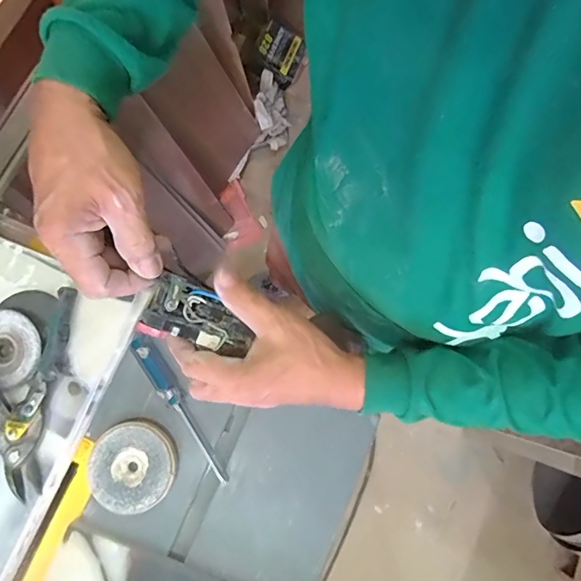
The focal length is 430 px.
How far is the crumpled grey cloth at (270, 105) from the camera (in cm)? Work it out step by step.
Edges: (271, 72), (272, 150)
Physical span parallel to the image plane ≈ 25.8 cm
Span in pixels = √((272 - 271)² + (150 - 72)²) = 78 px
Depth = focal length · physical span / span in pixels = 430 · 25.8 / 78 = 142.2 cm
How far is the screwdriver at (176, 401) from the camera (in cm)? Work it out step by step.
Edges: (135, 335), (226, 482)
Physical span parallel to the image plane ≈ 21.1 cm
Span in pixels = √((226 - 135)² + (482 - 335)²) = 173 px
Depth = focal length · physical span / span in pixels = 430 · 21.1 / 173 = 52.4 cm
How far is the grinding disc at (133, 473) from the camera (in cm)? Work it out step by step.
Edges: (132, 419), (132, 515)
Physical span parallel to the image plane ≈ 11.4 cm
Span in pixels = 515 - 419 = 96 px
Depth = focal length · physical span / span in pixels = 430 · 11.4 / 96 = 51.1 cm
